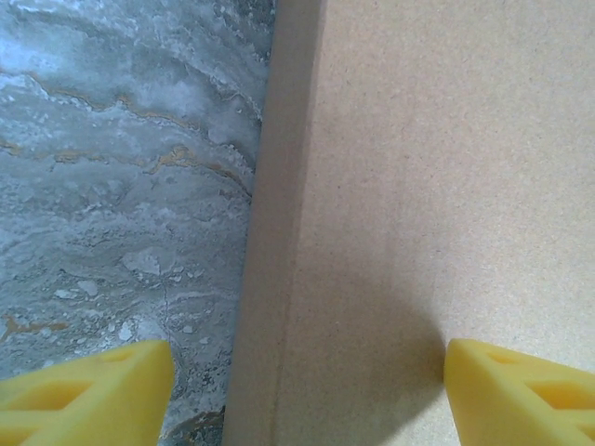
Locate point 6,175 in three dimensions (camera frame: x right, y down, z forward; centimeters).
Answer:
(-7.7, -1.3, 9.3)

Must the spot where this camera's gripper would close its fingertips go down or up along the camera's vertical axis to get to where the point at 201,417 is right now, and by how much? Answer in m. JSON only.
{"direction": "down", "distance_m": 0.030}

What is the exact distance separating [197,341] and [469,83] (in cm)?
11.3

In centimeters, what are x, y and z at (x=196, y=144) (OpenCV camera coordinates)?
(-3.3, -2.5, 11.6)

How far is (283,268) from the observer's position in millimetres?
82

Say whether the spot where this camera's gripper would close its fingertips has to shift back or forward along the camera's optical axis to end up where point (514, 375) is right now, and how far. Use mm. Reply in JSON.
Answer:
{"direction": "back", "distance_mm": 23}

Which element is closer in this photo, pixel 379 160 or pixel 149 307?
pixel 379 160

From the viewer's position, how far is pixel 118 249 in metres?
0.11

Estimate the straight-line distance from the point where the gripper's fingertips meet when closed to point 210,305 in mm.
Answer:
43

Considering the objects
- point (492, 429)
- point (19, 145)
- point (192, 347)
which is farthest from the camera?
point (192, 347)

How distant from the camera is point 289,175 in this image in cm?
8.5

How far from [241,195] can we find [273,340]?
57 mm

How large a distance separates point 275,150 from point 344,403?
0.07m

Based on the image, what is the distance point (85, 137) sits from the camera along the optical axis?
101 millimetres

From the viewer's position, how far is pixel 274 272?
86 millimetres

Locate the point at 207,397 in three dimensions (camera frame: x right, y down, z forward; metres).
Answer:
(-0.032, 0.058, 0.121)

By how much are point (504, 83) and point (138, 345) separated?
0.398 feet

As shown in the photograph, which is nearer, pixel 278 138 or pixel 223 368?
pixel 278 138

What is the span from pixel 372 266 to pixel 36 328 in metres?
0.09

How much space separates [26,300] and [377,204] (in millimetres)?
96

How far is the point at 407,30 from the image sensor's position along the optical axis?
90mm

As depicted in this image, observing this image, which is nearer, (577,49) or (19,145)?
(19,145)

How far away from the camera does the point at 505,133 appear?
0.348ft

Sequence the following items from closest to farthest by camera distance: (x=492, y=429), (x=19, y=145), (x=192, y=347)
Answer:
1. (x=492, y=429)
2. (x=19, y=145)
3. (x=192, y=347)

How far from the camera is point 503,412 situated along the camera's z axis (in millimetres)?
67

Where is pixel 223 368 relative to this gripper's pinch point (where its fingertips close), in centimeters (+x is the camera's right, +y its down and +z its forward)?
(-2.8, 1.4, 3.0)

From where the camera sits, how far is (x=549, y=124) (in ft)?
0.38
